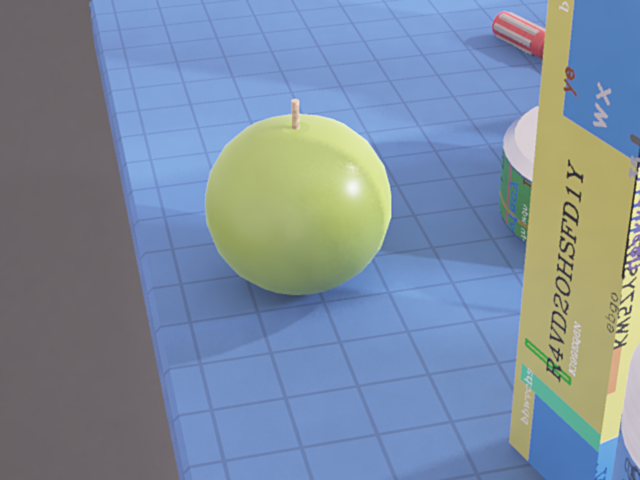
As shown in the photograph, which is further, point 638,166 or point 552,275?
point 552,275

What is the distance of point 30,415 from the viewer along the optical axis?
1.659m

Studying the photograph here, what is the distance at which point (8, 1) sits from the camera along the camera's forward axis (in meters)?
2.896

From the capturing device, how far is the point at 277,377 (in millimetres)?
402

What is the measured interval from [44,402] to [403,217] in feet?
4.218

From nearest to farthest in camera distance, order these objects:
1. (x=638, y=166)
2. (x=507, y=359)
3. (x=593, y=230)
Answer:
(x=638, y=166) < (x=593, y=230) < (x=507, y=359)

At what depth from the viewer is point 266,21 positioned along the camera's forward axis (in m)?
0.649

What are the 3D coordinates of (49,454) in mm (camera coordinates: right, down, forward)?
(-349, 277, 1594)

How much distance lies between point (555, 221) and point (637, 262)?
27 mm

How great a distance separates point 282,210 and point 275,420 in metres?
0.068

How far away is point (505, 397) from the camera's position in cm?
39.2

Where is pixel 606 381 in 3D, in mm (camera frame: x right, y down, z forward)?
(74, 36, 317)

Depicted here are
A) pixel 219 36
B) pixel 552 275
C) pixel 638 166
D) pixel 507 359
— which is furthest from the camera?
pixel 219 36

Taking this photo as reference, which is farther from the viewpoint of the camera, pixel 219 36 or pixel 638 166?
pixel 219 36

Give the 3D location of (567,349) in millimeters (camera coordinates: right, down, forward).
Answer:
(66, 29, 329)

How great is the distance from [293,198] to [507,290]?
0.297 feet

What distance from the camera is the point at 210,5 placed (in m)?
0.669

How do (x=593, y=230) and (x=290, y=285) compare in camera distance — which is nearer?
(x=593, y=230)

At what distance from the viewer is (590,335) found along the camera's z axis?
31.8 centimetres

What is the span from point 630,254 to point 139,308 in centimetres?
160.5

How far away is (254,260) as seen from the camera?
0.413m

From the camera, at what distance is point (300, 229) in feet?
1.326

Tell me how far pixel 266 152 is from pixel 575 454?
0.469 ft
